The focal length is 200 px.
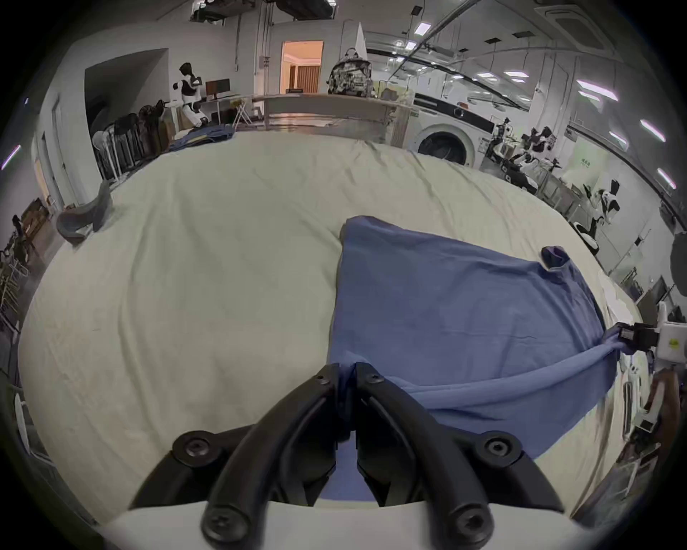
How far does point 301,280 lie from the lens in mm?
209

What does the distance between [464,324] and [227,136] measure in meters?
0.85

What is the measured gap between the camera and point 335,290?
20.8 cm

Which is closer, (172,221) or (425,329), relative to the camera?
(425,329)

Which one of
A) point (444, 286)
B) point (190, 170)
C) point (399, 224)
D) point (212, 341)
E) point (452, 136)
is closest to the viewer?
point (212, 341)

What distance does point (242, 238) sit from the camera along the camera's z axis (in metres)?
0.24

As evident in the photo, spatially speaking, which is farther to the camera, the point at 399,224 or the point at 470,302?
the point at 399,224

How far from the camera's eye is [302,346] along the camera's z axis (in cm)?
16.7

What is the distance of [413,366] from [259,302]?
0.16 meters

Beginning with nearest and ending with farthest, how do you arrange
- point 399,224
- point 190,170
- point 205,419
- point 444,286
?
point 205,419
point 444,286
point 399,224
point 190,170

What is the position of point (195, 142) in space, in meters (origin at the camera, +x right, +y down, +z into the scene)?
(-0.520, -0.467, 0.491)

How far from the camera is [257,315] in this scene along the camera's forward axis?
0.583ft

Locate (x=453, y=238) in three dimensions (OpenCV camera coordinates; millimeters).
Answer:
(179, -61, 299)

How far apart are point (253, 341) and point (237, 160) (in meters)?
0.45

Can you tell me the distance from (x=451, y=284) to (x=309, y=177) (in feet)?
1.03

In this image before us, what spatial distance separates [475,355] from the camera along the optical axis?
0.18m

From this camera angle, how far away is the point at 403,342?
0.18m

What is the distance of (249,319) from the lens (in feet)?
0.57

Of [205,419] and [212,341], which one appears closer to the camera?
[205,419]

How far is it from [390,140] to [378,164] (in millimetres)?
855

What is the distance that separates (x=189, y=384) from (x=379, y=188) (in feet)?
1.35

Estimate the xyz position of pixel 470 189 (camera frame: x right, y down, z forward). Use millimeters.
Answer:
(353, -239, 467)

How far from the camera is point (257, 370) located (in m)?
0.15
